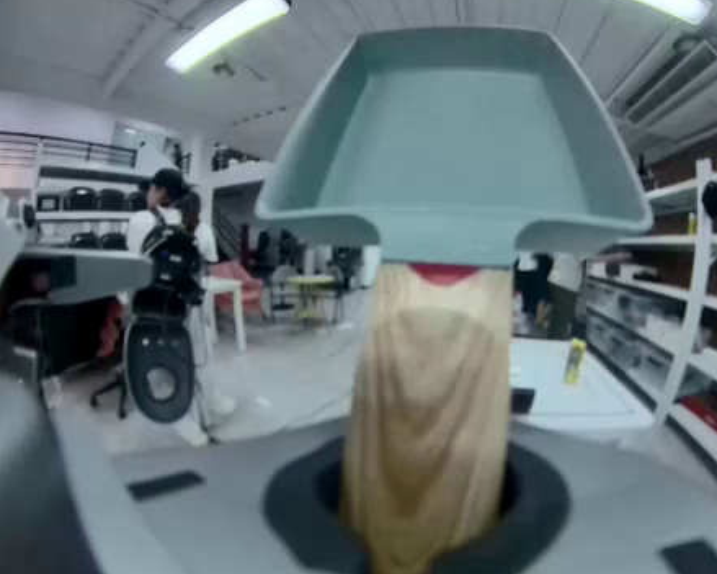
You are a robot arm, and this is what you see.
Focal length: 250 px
Please tell me the depth of the spot at (x=590, y=331) as seen from the camera.
Answer: 2.19 meters
in the picture how much farther away the spot at (x=324, y=357) is than the spot at (x=240, y=421)
Answer: 1.02 meters
depth of the spot at (x=632, y=322)
Answer: 1.37 meters
Which is the closer of the two, the spot at (x=253, y=419) or the spot at (x=307, y=339)?
Answer: the spot at (x=253, y=419)
What's the depth of the spot at (x=307, y=82) in this frame?
Answer: 2.36 meters
Now find how far the spot at (x=590, y=331) is from the spot at (x=632, y=322).
Answer: 0.93 meters
